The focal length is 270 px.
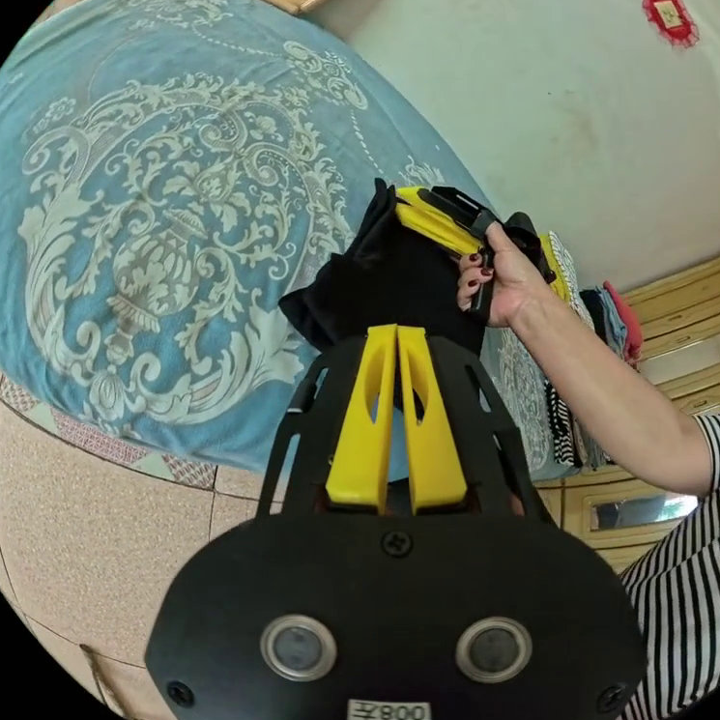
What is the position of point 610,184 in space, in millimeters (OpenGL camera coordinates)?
(1430, 1012, -918)

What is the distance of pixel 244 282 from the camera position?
31.2 centimetres

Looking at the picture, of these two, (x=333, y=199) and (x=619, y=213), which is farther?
(x=619, y=213)

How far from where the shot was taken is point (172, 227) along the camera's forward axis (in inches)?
10.03

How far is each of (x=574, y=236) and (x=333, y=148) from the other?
1.759 metres

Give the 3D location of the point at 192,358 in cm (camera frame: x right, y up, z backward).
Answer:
(-17.0, -0.1, -25.1)

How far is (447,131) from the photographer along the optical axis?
98.2cm

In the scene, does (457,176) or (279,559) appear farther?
(457,176)

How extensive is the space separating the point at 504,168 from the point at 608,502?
7.985ft

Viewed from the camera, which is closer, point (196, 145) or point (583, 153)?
point (196, 145)

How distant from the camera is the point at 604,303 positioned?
1325 millimetres

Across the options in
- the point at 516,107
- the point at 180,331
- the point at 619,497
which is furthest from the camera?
the point at 619,497

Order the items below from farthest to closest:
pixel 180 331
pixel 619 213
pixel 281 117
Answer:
pixel 619 213
pixel 281 117
pixel 180 331

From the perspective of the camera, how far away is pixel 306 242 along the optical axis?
38.9cm

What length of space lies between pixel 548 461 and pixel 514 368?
0.447m

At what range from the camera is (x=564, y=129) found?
0.769 m

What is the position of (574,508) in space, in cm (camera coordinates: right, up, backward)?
(163.1, -123.0, -153.3)

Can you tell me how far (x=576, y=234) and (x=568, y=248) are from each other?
0.138m

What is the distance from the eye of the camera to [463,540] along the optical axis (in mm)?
49

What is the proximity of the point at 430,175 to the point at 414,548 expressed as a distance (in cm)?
103.2

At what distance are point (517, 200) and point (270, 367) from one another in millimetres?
1666

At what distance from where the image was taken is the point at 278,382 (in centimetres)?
30.8

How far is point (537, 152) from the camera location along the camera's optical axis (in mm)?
939
